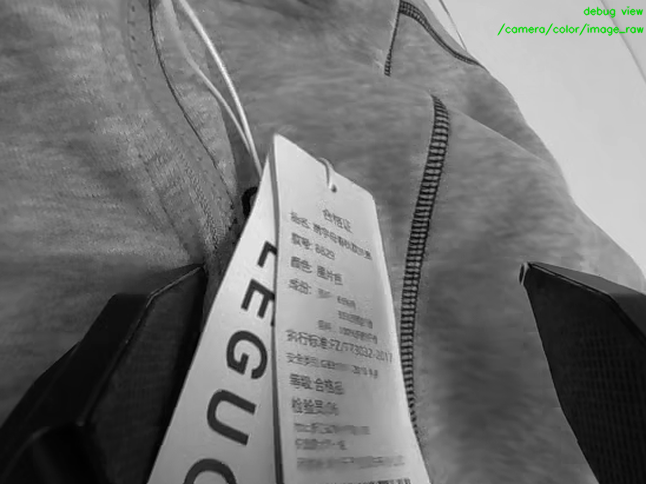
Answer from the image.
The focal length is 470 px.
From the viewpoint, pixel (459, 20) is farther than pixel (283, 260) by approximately 7 in.
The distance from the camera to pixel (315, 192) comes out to 5 in.
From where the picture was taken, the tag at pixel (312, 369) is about 4 in away.
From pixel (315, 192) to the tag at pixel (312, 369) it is 2 in.
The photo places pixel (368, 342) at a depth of 4 in.
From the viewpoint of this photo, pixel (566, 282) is 3 in away.
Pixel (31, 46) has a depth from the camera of 4 in.
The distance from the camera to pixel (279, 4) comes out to 6 in.
